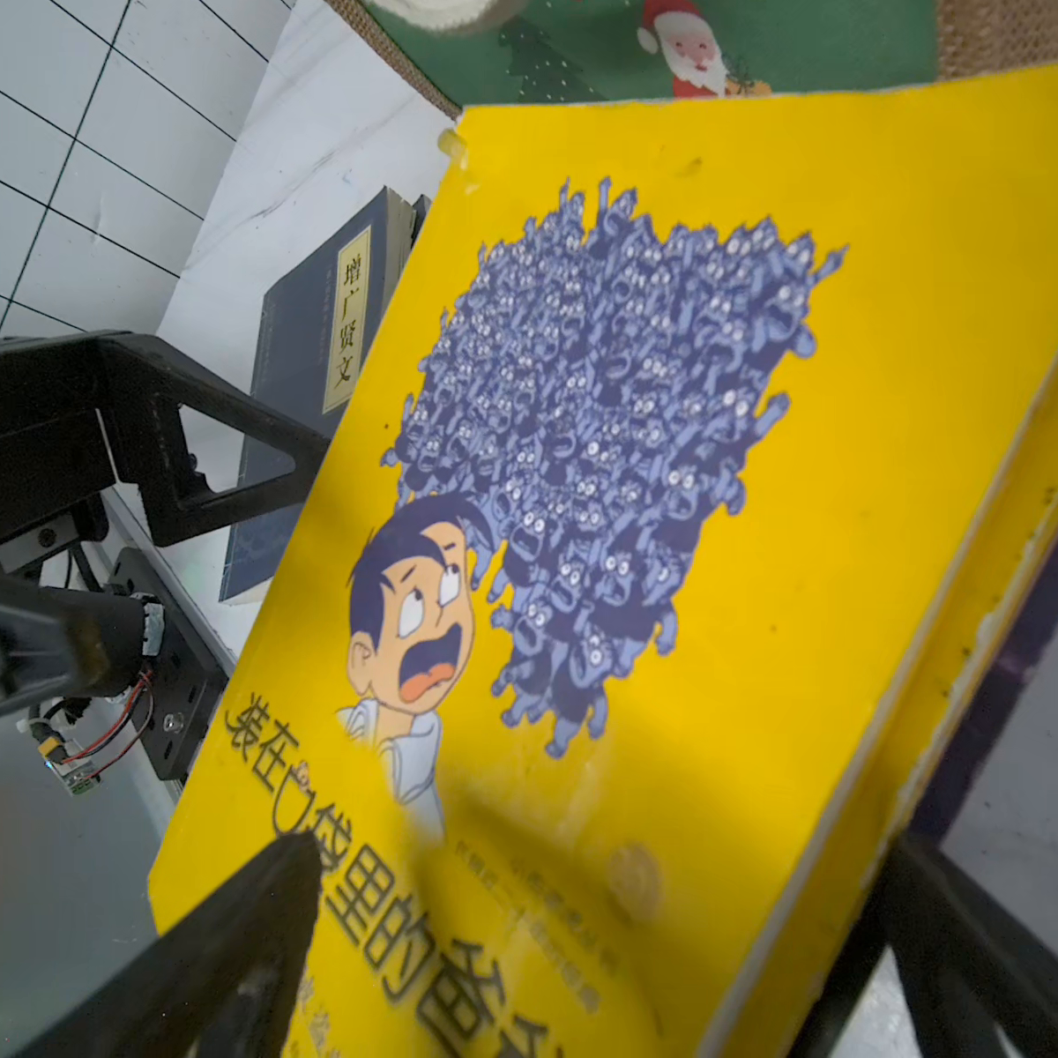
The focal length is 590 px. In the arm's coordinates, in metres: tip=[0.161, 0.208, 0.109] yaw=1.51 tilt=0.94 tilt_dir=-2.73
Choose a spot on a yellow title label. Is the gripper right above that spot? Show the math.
Yellow title label: pixel (346, 331)
Spot straight below the gripper: (603, 865)
Offset right in the image: about -0.186 m
Offset up in the image: about 0.200 m
Image right, in the arm's axes = (cos(yaw), sin(yaw)) = (cos(1.51), sin(1.51)) = (0.061, 0.998)
Image up, in the arm's axes = (-sin(yaw), cos(yaw)) = (-0.998, 0.061)
Move = offset right * image right + offset up * image up = -0.186 * (0.061, 0.998) + 0.200 * (-0.998, 0.061) = (-0.211, -0.173) m
New position = tip + move = (0.161, 0.208) + (-0.211, -0.173) = (-0.050, 0.035) m
Distance to move = sqrt((-0.211)^2 + (-0.173)^2) = 0.273 m
Lined up (within 0.02 m)? 0.273 >= 0.02, so no
